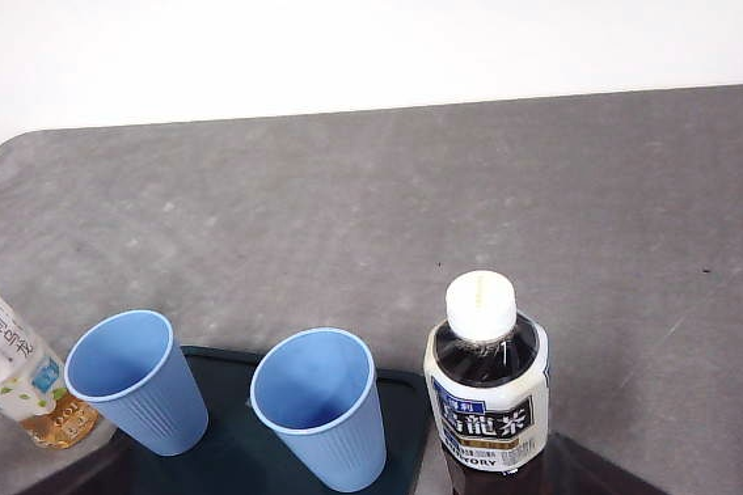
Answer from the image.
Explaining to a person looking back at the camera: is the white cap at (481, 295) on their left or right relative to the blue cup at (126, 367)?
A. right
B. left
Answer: B. left
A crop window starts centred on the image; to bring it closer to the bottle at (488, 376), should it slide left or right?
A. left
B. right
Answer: B. right
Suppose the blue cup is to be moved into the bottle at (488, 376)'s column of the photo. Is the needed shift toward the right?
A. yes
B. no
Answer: A. yes
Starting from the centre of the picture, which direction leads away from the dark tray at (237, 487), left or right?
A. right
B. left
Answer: A. right
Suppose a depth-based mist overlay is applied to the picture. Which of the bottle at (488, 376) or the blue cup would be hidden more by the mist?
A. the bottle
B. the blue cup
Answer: B. the blue cup
